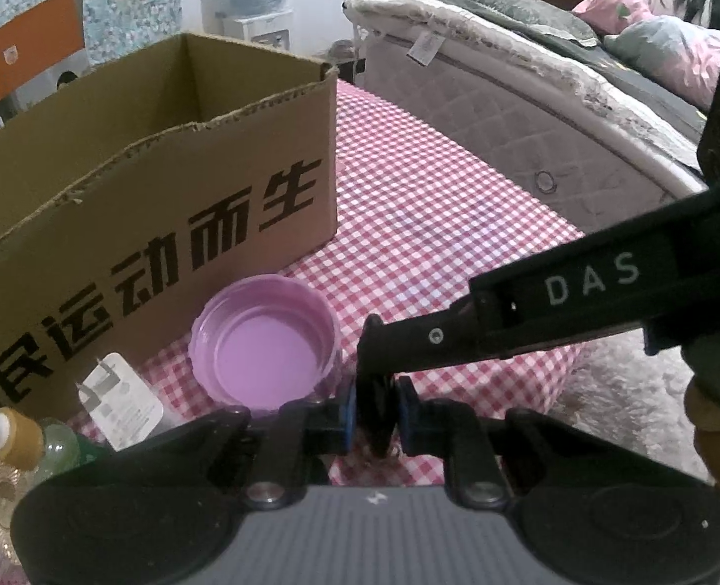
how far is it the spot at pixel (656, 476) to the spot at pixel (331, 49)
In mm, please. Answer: approx 2305 millimetres
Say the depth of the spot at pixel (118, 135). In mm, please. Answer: Roughly 267 millimetres from the viewpoint.
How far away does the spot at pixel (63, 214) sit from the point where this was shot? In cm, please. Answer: I'd estimate 10 centimetres.
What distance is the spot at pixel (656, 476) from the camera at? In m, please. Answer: It's 0.05 metres away.
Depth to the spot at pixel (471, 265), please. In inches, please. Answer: It's 9 inches away.
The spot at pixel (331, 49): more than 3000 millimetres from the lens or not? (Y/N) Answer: N
